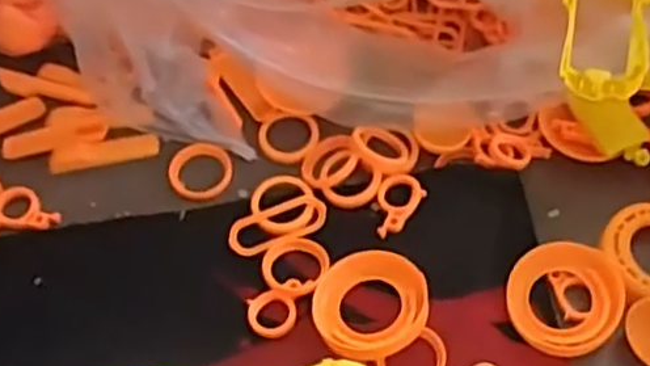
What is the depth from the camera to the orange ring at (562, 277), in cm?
41.4
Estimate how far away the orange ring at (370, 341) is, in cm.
41.3
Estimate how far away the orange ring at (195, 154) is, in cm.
46.4
